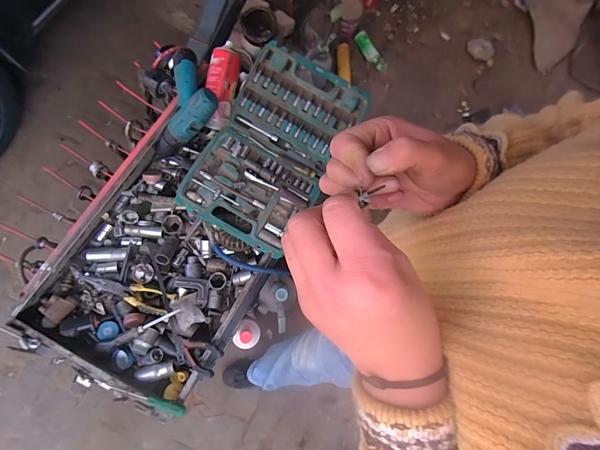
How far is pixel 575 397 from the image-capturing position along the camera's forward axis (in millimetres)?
149

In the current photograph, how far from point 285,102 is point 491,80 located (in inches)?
60.15

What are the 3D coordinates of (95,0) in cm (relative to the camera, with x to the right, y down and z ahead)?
(-88.5, -97.2, 139.8)

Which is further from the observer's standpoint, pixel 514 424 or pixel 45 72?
pixel 45 72

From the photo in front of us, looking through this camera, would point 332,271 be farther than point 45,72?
No

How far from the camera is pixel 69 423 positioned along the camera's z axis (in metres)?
1.18

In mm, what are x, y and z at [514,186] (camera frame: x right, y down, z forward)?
(147, -26, 222)

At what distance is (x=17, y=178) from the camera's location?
4.212ft

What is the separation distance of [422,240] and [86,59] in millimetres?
1739

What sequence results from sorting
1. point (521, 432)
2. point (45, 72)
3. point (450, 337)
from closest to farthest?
point (521, 432), point (450, 337), point (45, 72)

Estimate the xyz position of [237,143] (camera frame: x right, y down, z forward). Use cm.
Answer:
(-13.1, -17.1, 67.5)

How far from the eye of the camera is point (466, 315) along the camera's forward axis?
0.22 metres

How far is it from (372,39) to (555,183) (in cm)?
162.2

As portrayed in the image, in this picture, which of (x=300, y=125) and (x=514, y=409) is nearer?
(x=514, y=409)

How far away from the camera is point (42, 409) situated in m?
1.18

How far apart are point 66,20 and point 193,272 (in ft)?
4.68

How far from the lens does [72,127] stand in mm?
1360

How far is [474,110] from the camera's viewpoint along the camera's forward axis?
5.537ft

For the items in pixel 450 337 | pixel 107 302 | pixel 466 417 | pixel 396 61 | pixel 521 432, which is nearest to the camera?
pixel 521 432

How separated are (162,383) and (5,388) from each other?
1.02 meters

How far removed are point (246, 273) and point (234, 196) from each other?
16.2 centimetres

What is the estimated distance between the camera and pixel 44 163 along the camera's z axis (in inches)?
51.08

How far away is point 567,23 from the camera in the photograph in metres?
1.79
